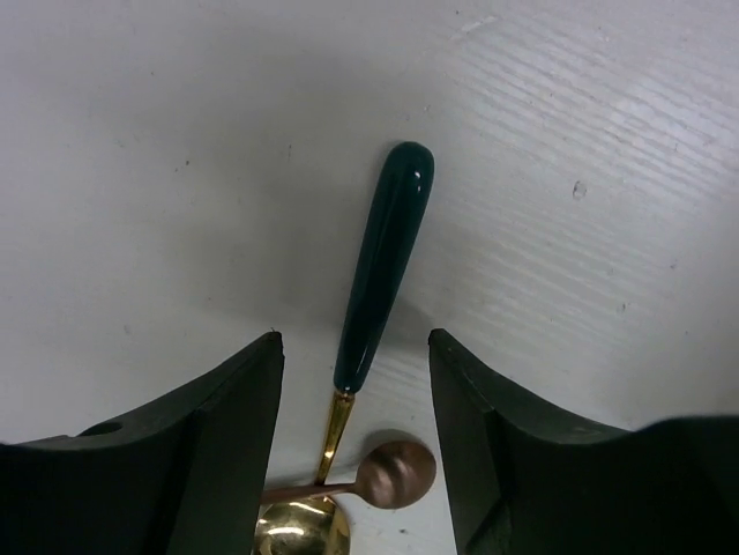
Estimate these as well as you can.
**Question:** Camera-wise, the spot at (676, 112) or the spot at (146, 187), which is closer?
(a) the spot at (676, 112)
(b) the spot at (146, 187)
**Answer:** (a) the spot at (676, 112)

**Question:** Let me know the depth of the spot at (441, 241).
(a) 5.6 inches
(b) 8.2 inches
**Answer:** (a) 5.6 inches

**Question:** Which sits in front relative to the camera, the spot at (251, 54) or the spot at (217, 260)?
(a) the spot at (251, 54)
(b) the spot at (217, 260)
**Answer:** (a) the spot at (251, 54)

